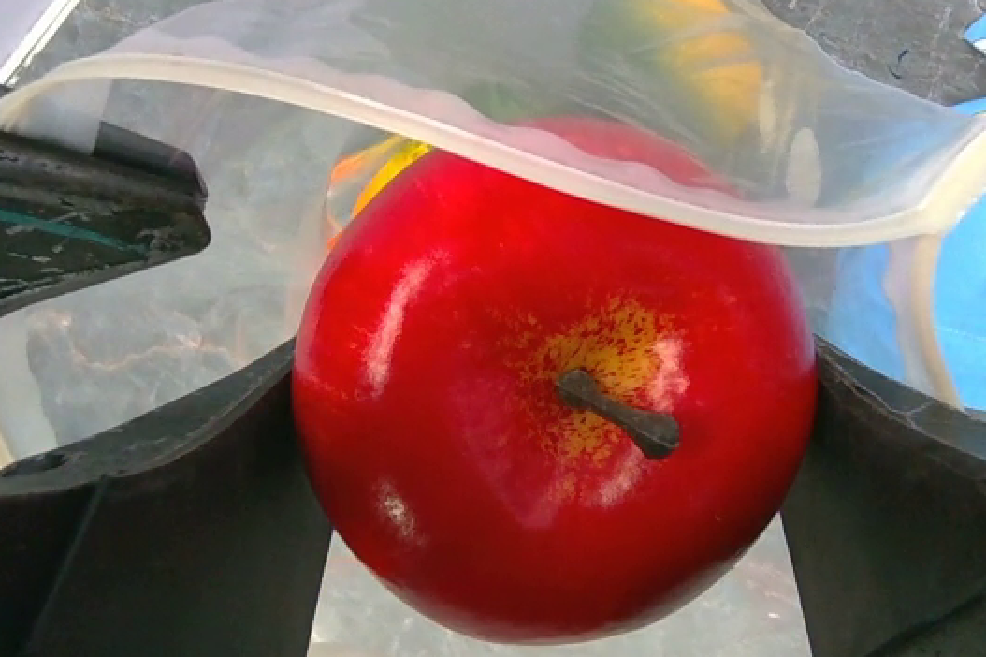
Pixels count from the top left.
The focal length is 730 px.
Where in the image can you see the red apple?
(549, 427)

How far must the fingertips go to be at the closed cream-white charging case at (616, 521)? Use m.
There isn't a closed cream-white charging case in this view.

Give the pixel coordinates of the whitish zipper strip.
(530, 146)

